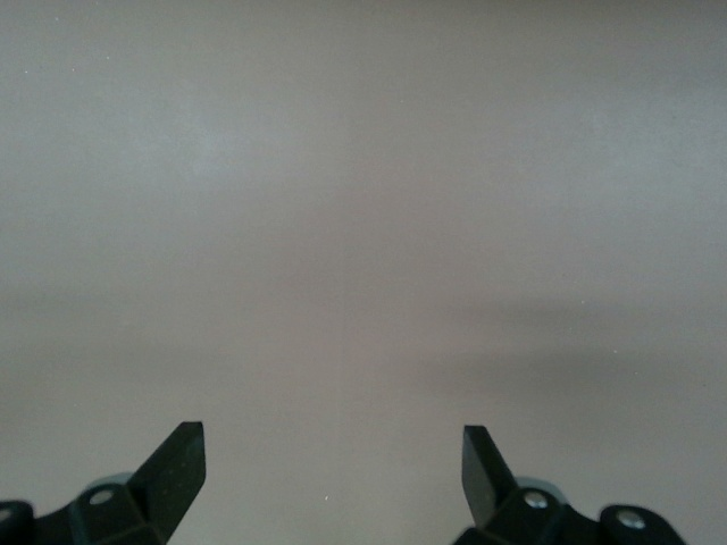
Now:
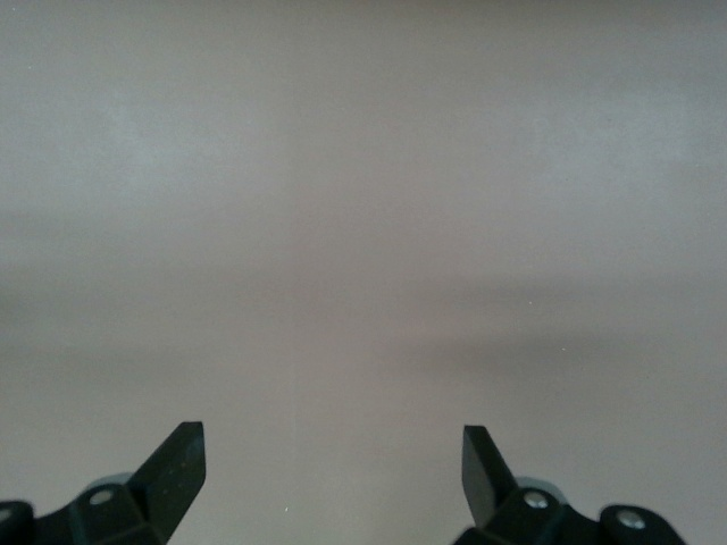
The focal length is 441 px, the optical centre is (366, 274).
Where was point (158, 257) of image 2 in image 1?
[216, 241]
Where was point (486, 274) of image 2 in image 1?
[538, 270]
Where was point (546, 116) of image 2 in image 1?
[607, 112]
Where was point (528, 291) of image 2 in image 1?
[581, 289]
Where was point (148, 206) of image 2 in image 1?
[209, 191]
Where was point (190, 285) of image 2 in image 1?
[244, 270]
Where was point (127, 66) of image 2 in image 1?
[197, 56]
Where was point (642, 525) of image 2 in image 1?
on the gripper
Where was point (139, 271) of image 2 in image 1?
[197, 255]
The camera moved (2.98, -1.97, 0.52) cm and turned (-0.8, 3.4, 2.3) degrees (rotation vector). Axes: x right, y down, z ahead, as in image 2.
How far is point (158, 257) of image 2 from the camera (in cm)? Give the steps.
Match in image 1: (216, 241)
Lens distortion: small
Corrected for the turn = (216, 241) rotated by (0.8, -3.4, -2.3) degrees = (185, 241)
Disparity in x = 185 − 158 = 27 px
Pixels from centre = 185 − 366 = -181 px
Depth = (focal length × move right − pixels from centre × move ahead) ÷ disparity = (441 × 2.98 − (-181) × 0.52) ÷ 27 = (1314.18 − (-94.12)) ÷ 27 = 1408.3 ÷ 27 = 52.2 cm
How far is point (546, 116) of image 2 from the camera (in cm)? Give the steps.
Match in image 1: (607, 112)
Lens distortion: small
Corrected for the turn = (607, 112) rotated by (0.8, -3.4, -2.3) degrees = (569, 101)
Disparity in x = 569 − 546 = 23 px
Pixels from centre = 569 − 366 = 203 px
Depth = (focal length × move right − pixels from centre × move ahead) ÷ disparity = (441 × 2.98 − 203 × 0.52) ÷ 23 = (1314.18 − 105.56) ÷ 23 = 1208.62 ÷ 23 = 52.5 cm
